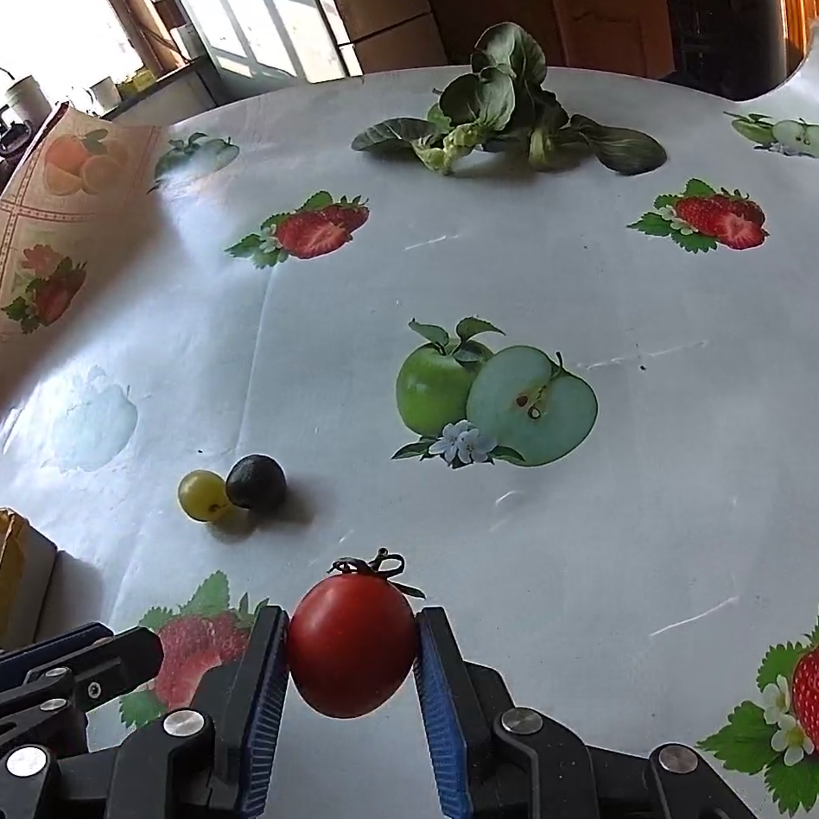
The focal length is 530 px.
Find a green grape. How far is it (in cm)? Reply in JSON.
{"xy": [201, 488], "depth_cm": 24.2}
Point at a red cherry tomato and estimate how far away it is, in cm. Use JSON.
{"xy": [350, 640], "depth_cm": 10.8}
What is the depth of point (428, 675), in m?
0.103
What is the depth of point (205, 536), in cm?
24.9
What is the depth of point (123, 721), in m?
0.206
